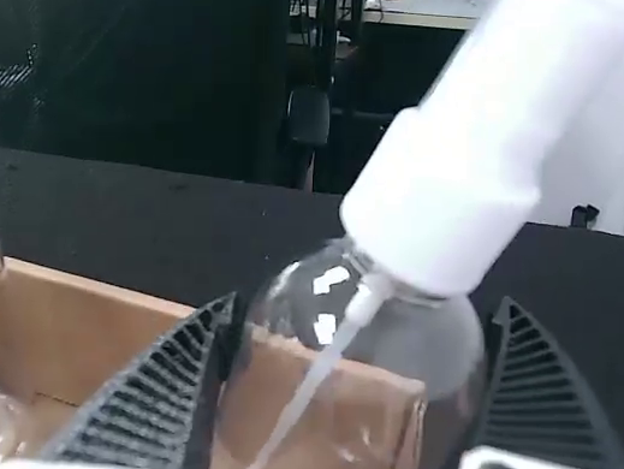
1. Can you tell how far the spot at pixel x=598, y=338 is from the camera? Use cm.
23.4 cm.
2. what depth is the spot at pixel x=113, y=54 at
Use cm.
56.9 cm.
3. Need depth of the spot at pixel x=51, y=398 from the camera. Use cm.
18.2 cm.
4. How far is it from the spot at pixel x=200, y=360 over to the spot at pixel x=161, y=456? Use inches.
0.9 in.
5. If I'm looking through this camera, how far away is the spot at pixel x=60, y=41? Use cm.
56.0 cm.
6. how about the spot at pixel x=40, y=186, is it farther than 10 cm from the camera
Yes.
